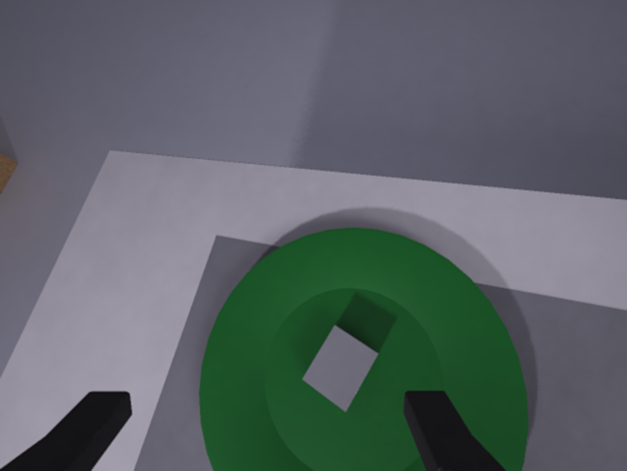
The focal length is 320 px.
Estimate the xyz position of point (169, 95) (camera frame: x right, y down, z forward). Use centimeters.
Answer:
(-70.7, -68.8, 159.1)

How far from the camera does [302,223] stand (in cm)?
31.4

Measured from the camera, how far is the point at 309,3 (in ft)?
5.364

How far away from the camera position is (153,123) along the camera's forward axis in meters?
1.547

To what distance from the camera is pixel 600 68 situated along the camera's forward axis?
1209 mm

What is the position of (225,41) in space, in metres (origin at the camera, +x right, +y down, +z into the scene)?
(-0.448, -0.990, 1.652)

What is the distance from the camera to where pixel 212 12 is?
1756mm

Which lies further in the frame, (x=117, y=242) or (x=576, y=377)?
(x=117, y=242)

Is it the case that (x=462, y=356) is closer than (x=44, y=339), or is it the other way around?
(x=462, y=356)

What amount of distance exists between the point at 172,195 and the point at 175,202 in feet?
0.033

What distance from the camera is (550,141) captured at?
1146mm

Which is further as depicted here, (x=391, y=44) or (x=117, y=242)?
(x=391, y=44)

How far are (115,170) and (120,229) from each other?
81 mm

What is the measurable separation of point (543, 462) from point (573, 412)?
1.58 inches

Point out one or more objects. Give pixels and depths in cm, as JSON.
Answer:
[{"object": "plate", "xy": [384, 313], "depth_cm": 26.7}, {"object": "block", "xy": [340, 367], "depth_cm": 24.1}]

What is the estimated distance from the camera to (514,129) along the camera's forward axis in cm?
118.8

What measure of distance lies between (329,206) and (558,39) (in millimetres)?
1558

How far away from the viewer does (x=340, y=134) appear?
132.3cm
